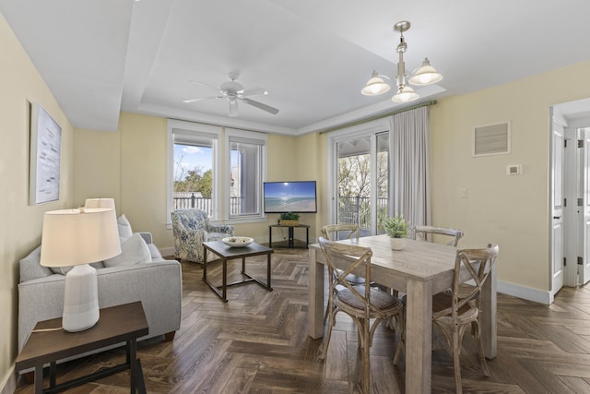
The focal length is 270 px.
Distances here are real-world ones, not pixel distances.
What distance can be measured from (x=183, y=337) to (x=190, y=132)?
3.87 meters

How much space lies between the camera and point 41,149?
219 centimetres

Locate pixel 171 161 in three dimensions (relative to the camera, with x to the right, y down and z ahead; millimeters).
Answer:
(-2244, -634, 4871)

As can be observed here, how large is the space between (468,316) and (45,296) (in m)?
2.65

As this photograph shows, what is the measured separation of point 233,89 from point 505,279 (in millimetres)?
3920

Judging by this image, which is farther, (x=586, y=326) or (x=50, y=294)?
(x=586, y=326)

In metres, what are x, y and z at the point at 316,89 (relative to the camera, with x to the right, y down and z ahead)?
(0.30, -1.51, 3.76)

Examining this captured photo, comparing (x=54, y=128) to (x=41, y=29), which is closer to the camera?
(x=41, y=29)

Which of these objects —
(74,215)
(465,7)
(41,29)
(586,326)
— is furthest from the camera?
(586,326)

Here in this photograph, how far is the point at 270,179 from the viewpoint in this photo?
6.13m

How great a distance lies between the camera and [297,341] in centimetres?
216

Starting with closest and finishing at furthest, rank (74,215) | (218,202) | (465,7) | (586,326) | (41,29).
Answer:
(74,215)
(41,29)
(465,7)
(586,326)
(218,202)

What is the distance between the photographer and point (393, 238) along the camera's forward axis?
7.12ft

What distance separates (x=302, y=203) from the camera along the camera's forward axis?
5.76m

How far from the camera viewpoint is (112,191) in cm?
434

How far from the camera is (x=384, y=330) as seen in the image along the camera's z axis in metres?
2.35

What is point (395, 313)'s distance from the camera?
1.81 metres

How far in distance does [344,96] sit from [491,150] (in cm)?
206

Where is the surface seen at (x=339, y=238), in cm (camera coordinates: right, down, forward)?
(97, 90, 583)

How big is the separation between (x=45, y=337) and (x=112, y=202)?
2.43 metres

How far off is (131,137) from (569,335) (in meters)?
5.95

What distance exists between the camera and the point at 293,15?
2170 millimetres

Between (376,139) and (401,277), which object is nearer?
(401,277)
